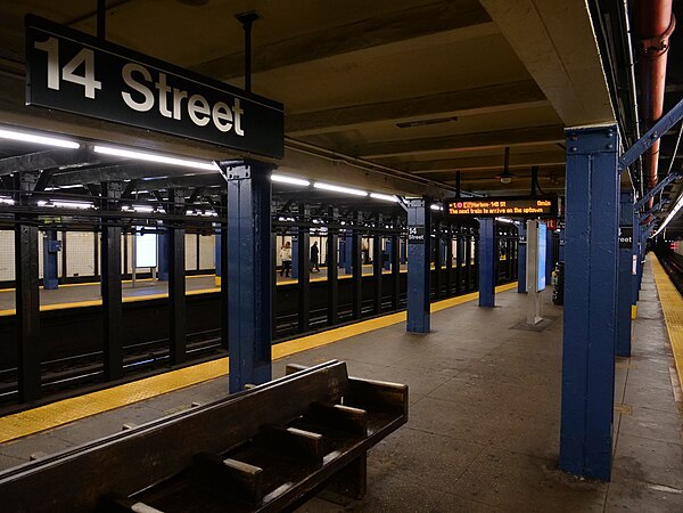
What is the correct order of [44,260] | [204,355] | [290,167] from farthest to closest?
[44,260]
[204,355]
[290,167]

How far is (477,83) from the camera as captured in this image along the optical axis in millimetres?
3918

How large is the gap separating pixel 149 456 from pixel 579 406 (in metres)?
2.96

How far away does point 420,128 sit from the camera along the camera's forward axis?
17.5 feet

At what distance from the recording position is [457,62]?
3.45m

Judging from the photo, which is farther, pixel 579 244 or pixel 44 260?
pixel 44 260

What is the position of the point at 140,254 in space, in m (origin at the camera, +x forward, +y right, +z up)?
(16.22, -6.77, 0.06)

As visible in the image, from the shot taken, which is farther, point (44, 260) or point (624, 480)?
point (44, 260)

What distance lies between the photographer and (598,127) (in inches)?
136

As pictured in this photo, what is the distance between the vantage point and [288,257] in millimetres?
19719

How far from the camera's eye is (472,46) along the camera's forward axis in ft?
10.4

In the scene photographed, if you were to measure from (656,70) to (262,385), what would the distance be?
3.06 meters

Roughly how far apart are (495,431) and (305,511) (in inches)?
78.9

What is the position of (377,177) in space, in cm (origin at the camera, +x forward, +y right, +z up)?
(740, 55, 122)

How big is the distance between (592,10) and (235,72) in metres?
2.20

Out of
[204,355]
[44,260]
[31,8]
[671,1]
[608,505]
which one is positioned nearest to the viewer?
[671,1]

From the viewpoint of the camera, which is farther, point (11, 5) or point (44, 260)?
point (44, 260)

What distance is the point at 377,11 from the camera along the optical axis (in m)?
2.69

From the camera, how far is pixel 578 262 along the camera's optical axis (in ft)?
11.7

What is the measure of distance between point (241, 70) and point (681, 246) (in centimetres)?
3759

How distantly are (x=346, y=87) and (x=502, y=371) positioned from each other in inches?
166

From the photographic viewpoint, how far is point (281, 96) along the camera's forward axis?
4164 mm

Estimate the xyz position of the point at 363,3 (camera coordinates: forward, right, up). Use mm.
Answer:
(2607, 120, 1365)
